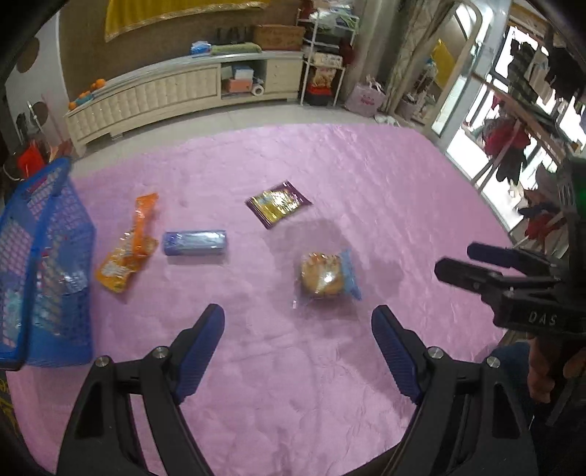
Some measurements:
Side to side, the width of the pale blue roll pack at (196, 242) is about 3 centimetres.
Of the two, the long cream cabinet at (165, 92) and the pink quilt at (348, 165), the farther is the long cream cabinet.
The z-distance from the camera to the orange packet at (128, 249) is 22 centimetres.
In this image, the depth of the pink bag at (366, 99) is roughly 140 centimetres.
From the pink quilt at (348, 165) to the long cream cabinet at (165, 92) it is 136 centimetres.
